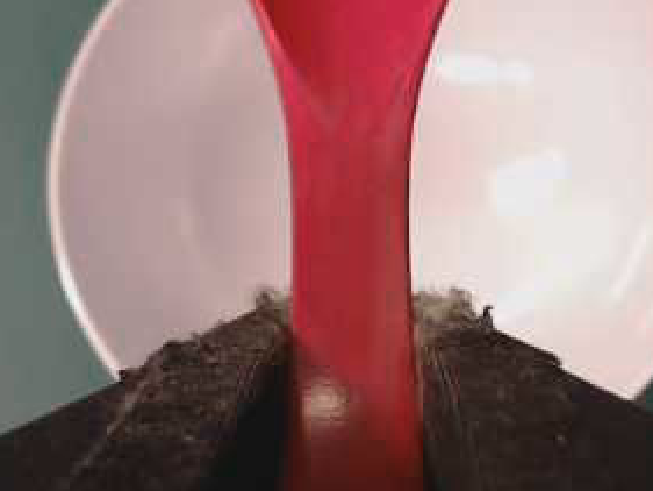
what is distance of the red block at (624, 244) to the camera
I can't answer that: there isn't a red block in the photo.
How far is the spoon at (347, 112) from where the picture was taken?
Somewhere near 16.1 cm.
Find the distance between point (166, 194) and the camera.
It's 37.5 cm away.
